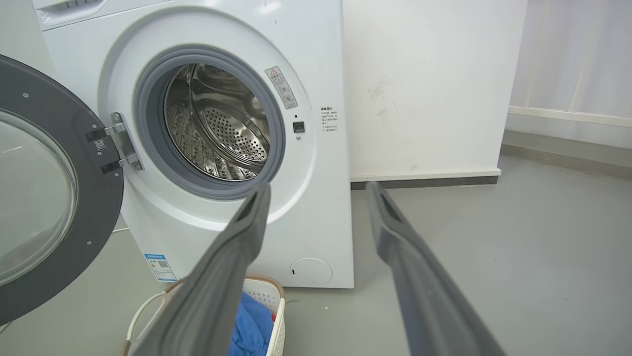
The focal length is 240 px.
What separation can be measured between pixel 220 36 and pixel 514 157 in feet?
5.098

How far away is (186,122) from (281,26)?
615 millimetres

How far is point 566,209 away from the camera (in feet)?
2.891

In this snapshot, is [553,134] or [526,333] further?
[553,134]

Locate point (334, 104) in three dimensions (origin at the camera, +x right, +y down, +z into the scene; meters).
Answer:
(0.037, -0.130, 0.449)

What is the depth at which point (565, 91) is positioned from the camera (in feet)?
4.035

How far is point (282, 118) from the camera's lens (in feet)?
1.638

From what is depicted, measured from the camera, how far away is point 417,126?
1.035 metres

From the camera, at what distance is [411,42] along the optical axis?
905 millimetres

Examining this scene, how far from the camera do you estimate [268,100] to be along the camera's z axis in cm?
48.1

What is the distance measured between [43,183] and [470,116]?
50.98 inches

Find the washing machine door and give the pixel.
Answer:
(44, 198)

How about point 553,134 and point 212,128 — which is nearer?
point 212,128

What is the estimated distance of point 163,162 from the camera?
0.580 meters

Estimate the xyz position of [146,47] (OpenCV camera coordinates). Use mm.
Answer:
(-325, -248, 464)

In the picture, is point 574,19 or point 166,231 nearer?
point 166,231

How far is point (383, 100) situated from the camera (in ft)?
3.307

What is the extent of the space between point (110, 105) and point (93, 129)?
0.072 meters
